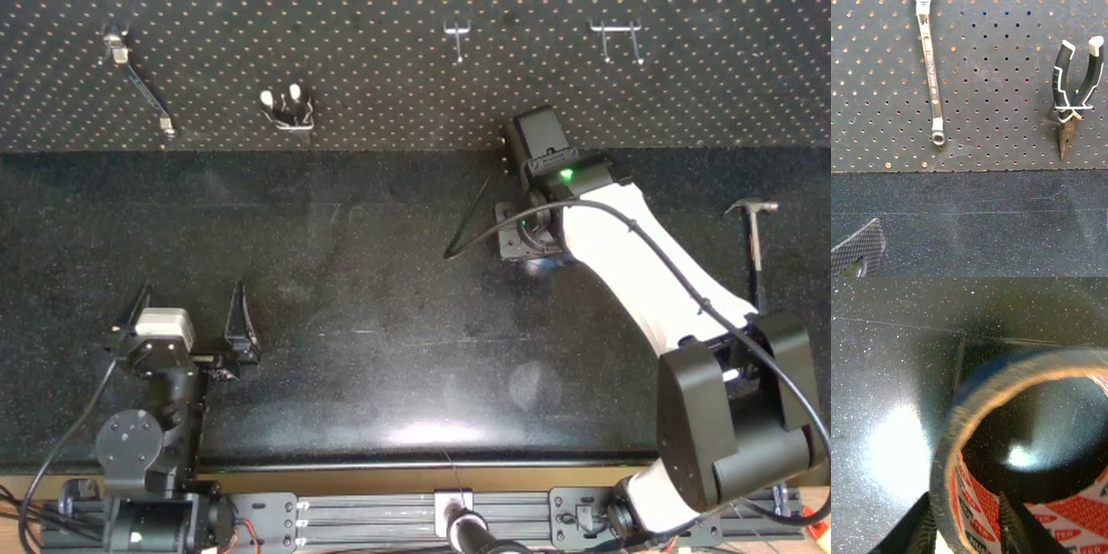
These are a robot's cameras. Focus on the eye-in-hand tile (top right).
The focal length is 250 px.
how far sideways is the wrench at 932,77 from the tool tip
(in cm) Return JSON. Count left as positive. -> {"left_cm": 9.4}
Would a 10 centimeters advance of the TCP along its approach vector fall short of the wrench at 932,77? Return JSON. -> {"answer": true}
